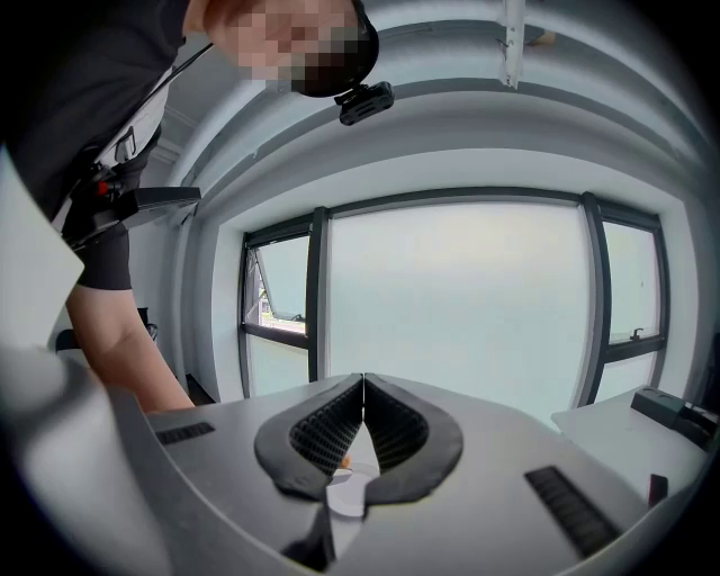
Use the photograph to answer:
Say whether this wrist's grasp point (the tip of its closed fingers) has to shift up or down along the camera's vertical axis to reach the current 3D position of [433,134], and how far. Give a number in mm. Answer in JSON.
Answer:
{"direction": "up", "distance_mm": 687}

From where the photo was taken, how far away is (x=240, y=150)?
2.112 ft

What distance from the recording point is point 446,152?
0.527 metres

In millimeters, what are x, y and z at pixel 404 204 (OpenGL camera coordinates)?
(230, 472, -891)

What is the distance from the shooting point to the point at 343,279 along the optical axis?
105.2cm

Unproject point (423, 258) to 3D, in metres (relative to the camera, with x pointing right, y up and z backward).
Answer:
(0.322, 0.159, -0.881)

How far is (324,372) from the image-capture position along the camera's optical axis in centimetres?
103.2

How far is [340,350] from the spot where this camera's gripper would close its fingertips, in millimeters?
1014

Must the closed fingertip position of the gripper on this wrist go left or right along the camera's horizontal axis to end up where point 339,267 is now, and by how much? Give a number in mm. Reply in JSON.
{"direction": "left", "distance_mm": 148}

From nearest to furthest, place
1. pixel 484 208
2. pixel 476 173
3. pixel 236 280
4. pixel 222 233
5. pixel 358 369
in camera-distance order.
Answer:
1. pixel 476 173
2. pixel 484 208
3. pixel 358 369
4. pixel 222 233
5. pixel 236 280

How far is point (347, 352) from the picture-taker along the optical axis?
103.0cm

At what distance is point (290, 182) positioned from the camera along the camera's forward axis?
815mm

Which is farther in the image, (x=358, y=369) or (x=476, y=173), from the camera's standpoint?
(x=358, y=369)

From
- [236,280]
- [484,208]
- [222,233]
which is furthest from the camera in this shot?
[236,280]

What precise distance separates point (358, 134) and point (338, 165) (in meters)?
0.200

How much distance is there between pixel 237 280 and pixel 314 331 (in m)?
0.959

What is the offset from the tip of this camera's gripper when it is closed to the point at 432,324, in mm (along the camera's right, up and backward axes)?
(369, -140, -744)

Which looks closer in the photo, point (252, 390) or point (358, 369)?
point (358, 369)

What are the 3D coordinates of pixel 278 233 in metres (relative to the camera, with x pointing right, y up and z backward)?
(-0.661, 0.423, -1.212)

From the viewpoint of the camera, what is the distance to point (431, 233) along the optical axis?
86.7cm

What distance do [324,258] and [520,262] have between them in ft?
3.641

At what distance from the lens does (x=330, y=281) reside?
1082 mm

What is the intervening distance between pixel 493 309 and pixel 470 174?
66.6 cm

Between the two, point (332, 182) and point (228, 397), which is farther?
point (228, 397)

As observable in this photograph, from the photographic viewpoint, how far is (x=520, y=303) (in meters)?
0.685

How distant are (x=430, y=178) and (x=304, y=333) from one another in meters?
1.144

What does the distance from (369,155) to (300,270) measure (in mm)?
926
